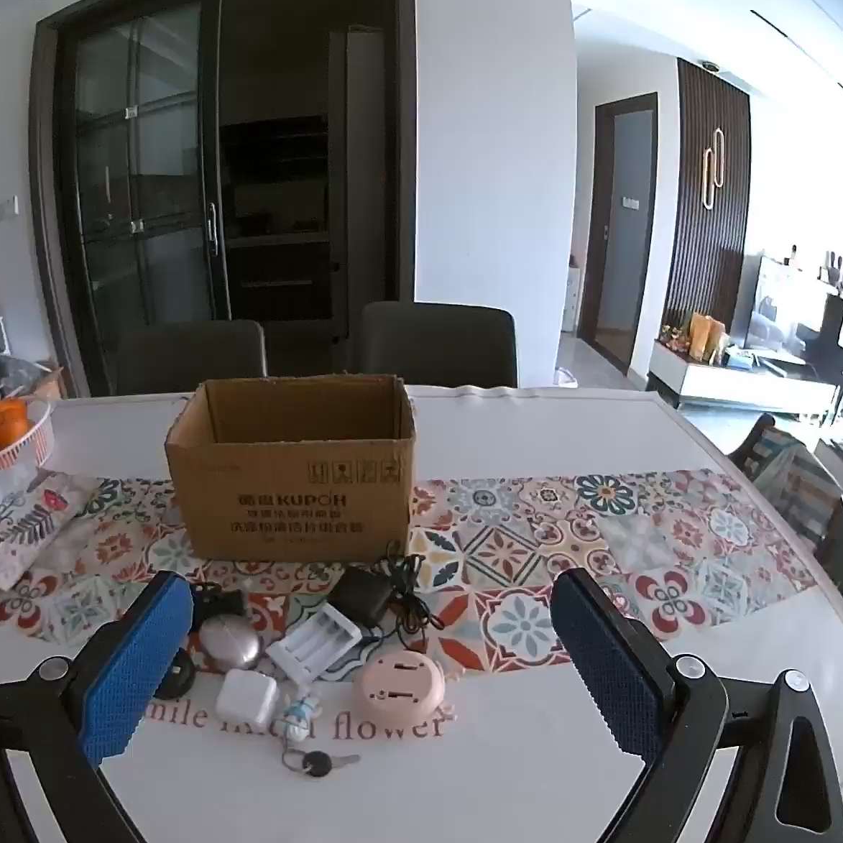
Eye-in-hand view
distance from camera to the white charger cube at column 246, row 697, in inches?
11.6
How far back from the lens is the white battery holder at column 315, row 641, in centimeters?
36.3
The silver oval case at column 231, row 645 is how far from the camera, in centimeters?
33.8
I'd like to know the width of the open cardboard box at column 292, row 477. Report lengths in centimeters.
22.5
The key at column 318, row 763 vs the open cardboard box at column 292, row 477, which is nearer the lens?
key
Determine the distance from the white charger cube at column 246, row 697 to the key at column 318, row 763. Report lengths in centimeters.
7.6
